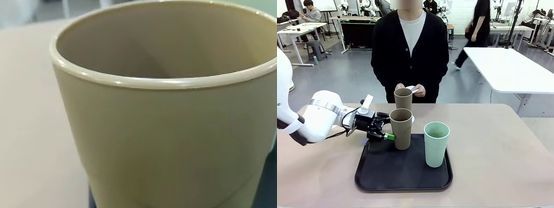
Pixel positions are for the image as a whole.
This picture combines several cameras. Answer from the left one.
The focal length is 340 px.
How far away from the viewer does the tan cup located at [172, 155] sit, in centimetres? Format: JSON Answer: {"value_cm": 9.2}
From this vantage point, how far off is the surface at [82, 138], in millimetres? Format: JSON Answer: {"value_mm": 105}
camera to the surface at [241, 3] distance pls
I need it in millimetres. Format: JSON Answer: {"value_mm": 207}
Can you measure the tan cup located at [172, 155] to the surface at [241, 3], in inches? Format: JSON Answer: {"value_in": 5.9}
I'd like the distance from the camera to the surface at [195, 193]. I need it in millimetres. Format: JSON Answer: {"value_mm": 102}
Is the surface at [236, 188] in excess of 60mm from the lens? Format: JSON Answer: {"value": true}
